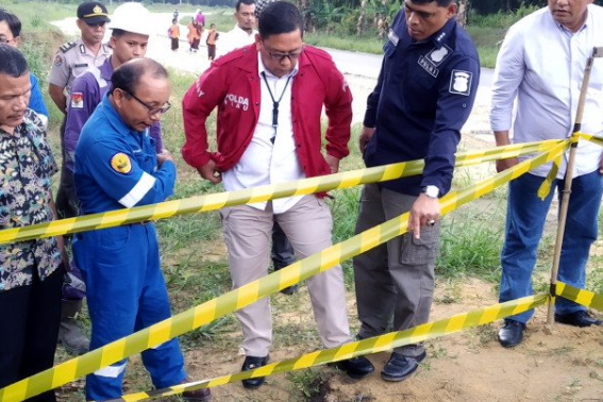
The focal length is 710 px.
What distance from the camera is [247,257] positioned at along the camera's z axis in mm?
3279

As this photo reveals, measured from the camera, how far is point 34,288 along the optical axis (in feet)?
8.54

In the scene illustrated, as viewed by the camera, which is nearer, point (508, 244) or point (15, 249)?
point (15, 249)

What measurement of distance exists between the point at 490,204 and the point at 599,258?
1.55m

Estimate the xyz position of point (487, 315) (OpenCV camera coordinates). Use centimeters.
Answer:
(81, 49, 314)

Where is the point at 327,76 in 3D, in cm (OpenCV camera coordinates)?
(12, -57, 324)

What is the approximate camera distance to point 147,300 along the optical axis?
2.96 m

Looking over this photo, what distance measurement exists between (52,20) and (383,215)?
123 ft

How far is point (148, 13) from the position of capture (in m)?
3.83

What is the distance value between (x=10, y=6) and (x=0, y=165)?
41.4 m

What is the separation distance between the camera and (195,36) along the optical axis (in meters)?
23.8

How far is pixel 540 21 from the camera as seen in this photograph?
3405 mm

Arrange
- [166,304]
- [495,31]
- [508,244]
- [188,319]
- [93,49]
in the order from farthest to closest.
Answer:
1. [495,31]
2. [93,49]
3. [508,244]
4. [166,304]
5. [188,319]

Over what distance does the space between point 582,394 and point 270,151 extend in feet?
5.65

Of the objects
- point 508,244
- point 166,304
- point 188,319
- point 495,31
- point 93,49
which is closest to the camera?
point 188,319

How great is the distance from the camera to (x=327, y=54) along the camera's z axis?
10.9 feet

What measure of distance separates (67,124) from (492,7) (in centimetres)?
2935

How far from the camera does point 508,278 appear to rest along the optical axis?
3.65 metres

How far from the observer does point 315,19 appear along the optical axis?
31367 millimetres

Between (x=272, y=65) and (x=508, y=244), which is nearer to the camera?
(x=272, y=65)

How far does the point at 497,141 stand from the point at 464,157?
2.08ft

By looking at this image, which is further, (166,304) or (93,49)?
(93,49)

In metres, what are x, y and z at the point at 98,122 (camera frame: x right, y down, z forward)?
(-0.78, -0.30, 2.68)
